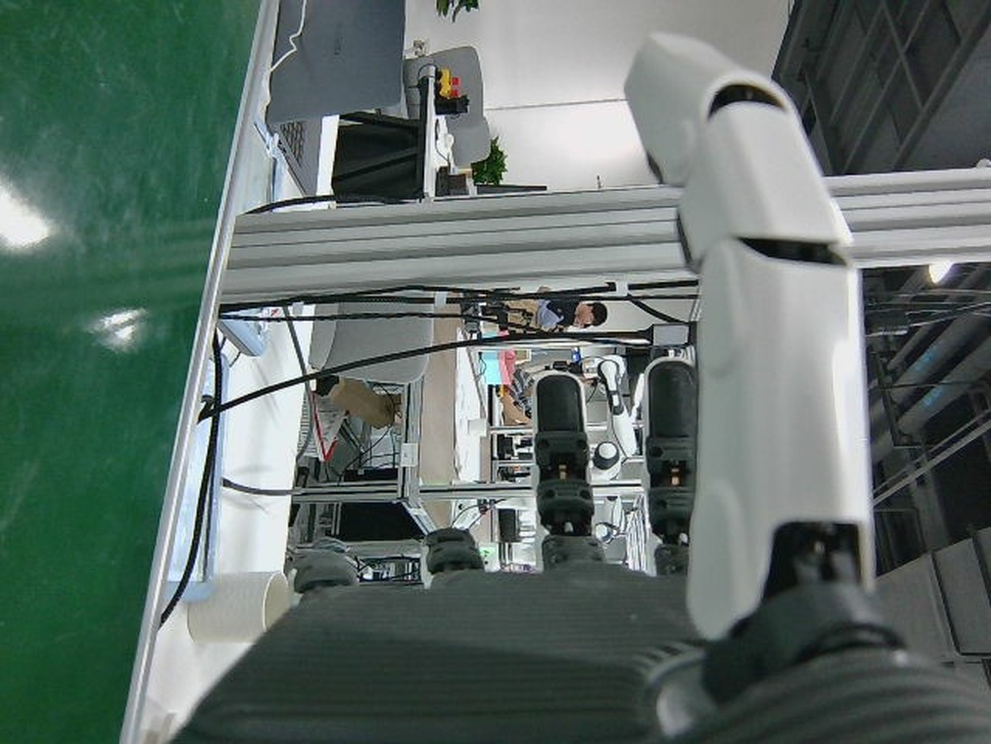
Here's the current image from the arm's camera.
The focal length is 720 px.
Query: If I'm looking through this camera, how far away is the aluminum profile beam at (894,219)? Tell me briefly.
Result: The aluminum profile beam at (894,219) sits about 479 mm away.
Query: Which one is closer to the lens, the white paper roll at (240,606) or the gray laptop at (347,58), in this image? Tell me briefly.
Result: The closer one is the white paper roll.
